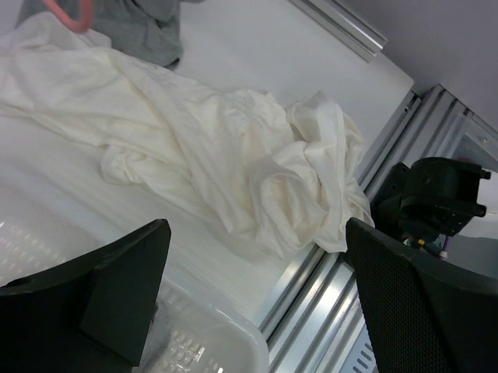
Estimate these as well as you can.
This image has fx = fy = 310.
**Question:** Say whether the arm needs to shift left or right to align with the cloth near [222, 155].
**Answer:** Pretty sure it's left.

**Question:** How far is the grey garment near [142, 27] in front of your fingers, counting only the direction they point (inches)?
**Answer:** I'd say 14.4 in.

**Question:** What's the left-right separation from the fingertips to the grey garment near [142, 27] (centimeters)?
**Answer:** I'd say 16.1 cm left.

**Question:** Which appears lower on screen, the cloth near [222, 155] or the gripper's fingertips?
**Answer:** In the picture, the gripper's fingertips appear lower than the cloth near [222, 155].

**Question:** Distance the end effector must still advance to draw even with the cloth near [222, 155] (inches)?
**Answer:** Roughly 7.4 in.

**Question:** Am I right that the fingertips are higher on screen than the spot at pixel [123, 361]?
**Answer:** Yes.

